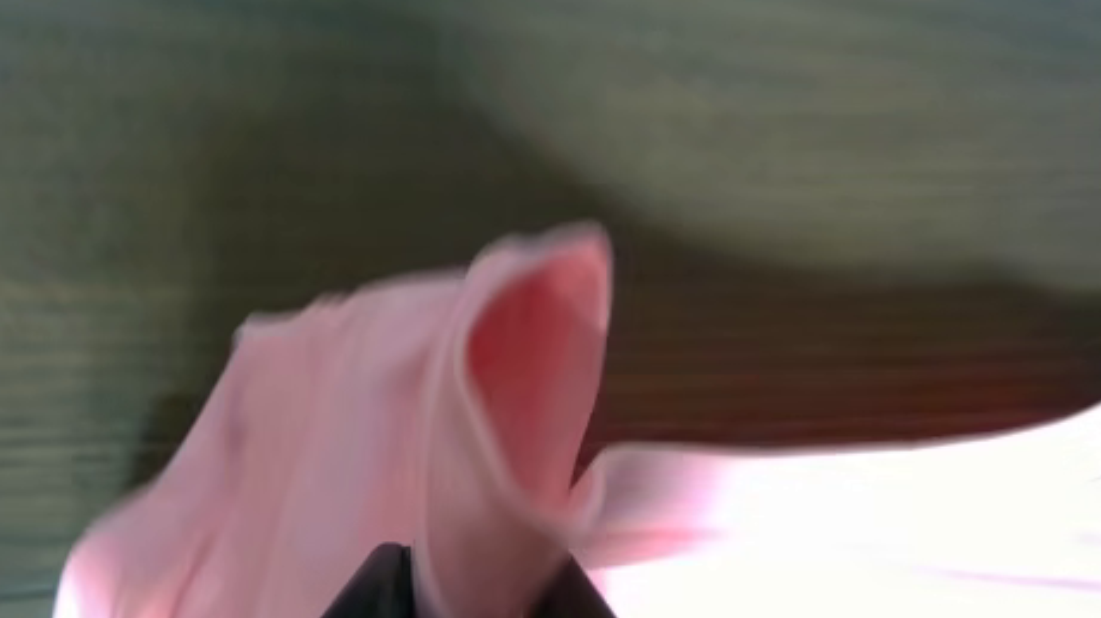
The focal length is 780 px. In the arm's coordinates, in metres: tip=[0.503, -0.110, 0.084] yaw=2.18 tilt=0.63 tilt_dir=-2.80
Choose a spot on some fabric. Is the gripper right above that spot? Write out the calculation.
Fabric: at (944, 585)
Going straight down, the gripper lands at: (453, 584)
Offset right in the image ≈ 0.151 m
Offset up in the image ≈ -0.021 m
Image right, in the arm's axes = (cos(yaw), sin(yaw)) = (cos(2.18), sin(2.18)) = (-0.572, 0.820)
Image up, in the arm's axes = (-sin(yaw), cos(yaw)) = (-0.820, -0.572)
Move = offset right * image right + offset up * image up = 0.151 * (-0.572, 0.820) + (-0.021) * (-0.820, -0.572) = (-0.069, 0.136) m
Goal = tip + move = (0.503, -0.110) + (-0.069, 0.136) = (0.434, 0.026) m
Length of the move = sqrt((-0.069)^2 + 0.136^2) = 0.153 m
Lined up (within 0.02 m)? 0.153 >= 0.02, so no
